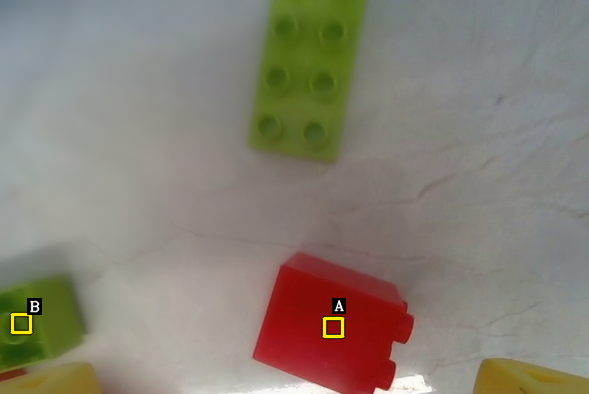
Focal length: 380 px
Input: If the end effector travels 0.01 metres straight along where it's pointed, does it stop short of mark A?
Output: yes
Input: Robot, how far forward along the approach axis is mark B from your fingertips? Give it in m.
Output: 0.050 metres
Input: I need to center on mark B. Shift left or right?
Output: left
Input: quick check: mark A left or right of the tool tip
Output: right
